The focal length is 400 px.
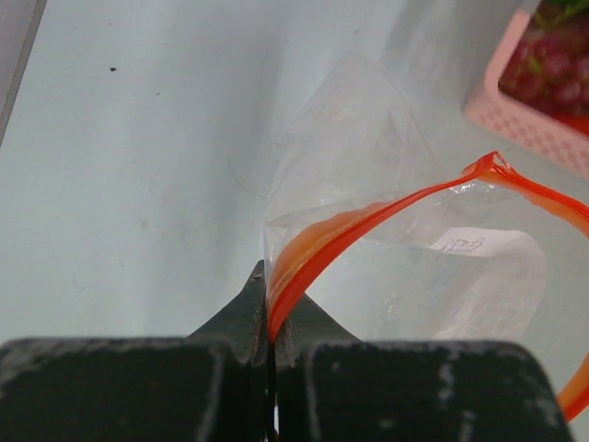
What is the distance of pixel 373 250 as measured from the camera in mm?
382

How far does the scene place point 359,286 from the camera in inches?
14.91

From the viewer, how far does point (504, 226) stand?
387mm

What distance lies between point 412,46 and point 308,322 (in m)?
0.356

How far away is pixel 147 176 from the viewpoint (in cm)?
38.5

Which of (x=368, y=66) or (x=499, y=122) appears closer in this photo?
(x=499, y=122)

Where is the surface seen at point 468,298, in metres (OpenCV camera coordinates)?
(0.167, 0.075, 0.386)

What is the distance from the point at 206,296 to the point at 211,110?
181 mm

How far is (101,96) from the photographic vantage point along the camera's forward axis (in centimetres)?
38.7

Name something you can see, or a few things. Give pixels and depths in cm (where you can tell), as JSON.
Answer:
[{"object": "zip-top bag", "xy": [365, 138], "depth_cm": 38.3}, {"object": "zipper", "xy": [356, 226]}]

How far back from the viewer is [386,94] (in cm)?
37.5

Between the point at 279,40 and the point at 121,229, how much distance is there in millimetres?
240

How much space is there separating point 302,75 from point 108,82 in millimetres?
193

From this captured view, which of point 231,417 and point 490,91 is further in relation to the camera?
point 490,91

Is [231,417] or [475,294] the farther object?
[475,294]

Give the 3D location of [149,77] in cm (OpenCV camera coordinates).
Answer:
(-14.3, -14.1, 38.4)

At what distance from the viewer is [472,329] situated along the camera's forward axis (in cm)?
38.4

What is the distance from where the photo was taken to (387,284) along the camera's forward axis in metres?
0.381
